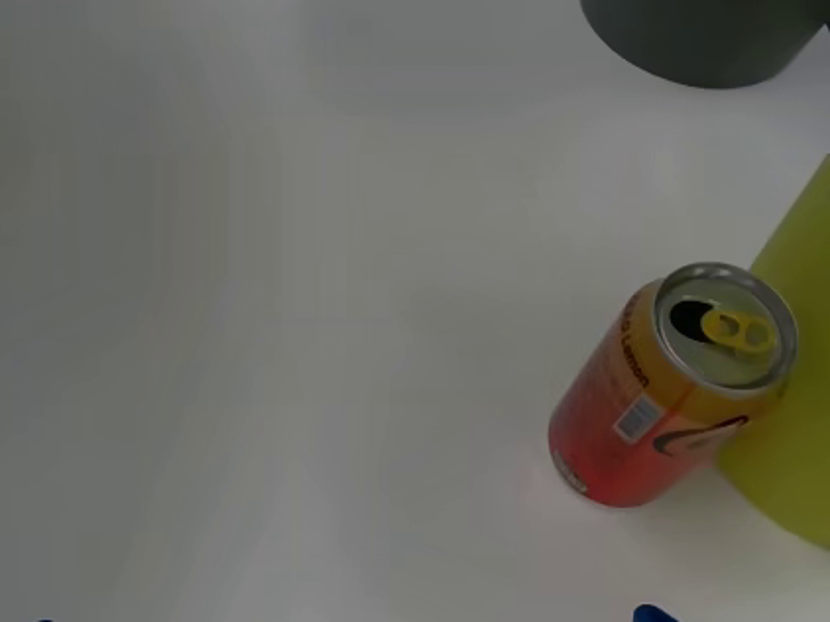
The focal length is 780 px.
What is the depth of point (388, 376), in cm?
38.7
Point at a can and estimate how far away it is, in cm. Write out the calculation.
Position in the image: (681, 369)
Endpoints: (615, 319), (720, 445)
Size in pixels = √((720 - 615)² + (445 - 319)²) = 164 px
Real size ≈ 6.1 cm
Depth = focal length · real size / size in pixels = 780 · 6.1 / 164 = 29.0 cm
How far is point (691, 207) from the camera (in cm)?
45.4
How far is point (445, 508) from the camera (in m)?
0.36
